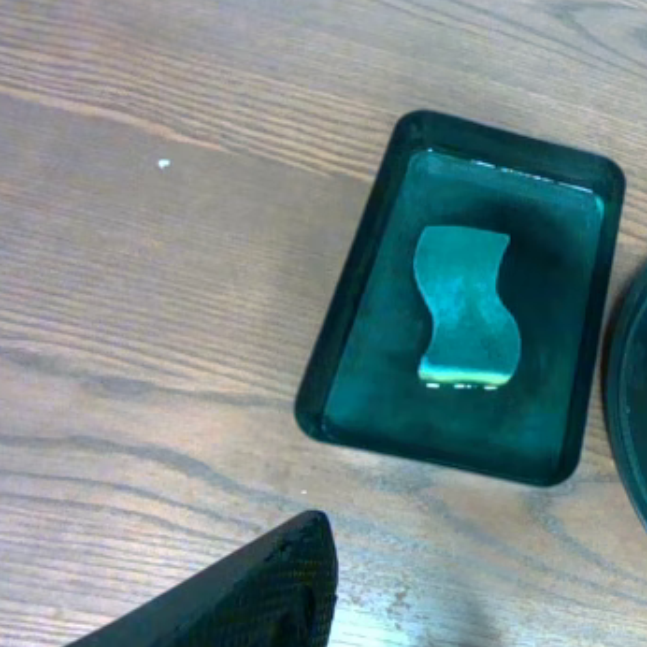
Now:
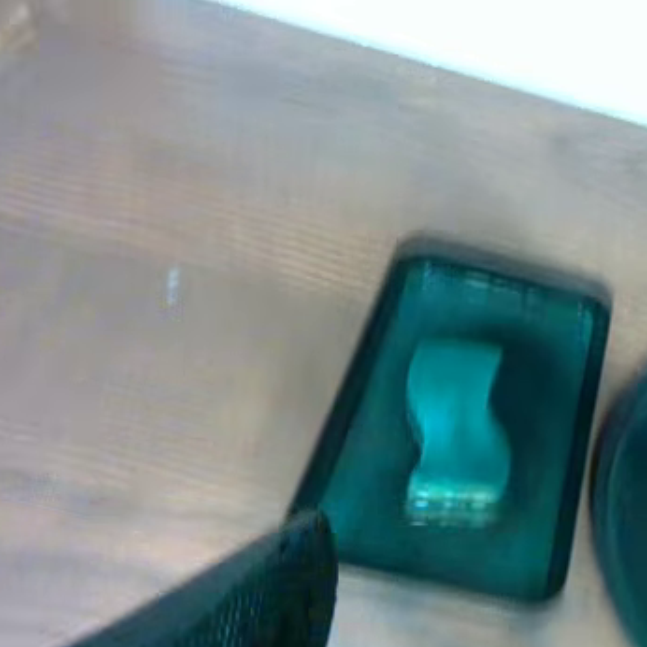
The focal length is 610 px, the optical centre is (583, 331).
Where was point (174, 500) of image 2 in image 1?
[184, 381]
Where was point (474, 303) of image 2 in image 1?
[480, 184]
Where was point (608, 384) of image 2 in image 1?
[620, 269]
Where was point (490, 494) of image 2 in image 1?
[502, 378]
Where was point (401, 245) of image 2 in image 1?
[401, 125]
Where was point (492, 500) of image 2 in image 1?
[504, 383]
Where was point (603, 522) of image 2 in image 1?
[614, 405]
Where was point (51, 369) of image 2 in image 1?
[47, 251]
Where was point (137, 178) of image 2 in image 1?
[115, 51]
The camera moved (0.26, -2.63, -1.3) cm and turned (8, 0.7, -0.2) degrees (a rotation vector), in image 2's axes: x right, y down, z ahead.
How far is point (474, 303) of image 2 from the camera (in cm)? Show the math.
Match in image 1: (480, 184)
Lens distortion: small
Corrected for the turn = (480, 184) rotated by (-8, -0.7, 0.2) degrees = (475, 271)
Parallax in y = 271 − 303 = -32 px
Pixels from centre = 271 − 331 = -60 px
Depth = (focal length × move down − pixels from centre × move ahead) / parallax = (610 × (-2.63) − (-60) × (-1.3)) / (-32) = (-1604.3 − 78) / (-32) = -1682.3 / (-32) = 52.6 cm
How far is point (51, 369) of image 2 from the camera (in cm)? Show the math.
Match in image 1: (47, 251)
Lens distortion: too large to triangulate
Estimated depth ≈ 43.3 cm
